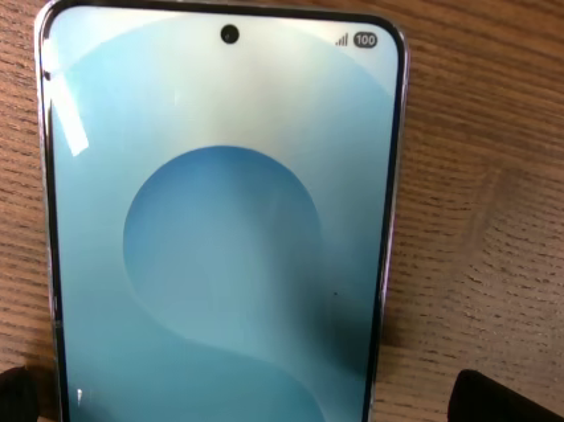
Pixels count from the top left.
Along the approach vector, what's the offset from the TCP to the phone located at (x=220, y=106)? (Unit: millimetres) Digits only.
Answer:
18
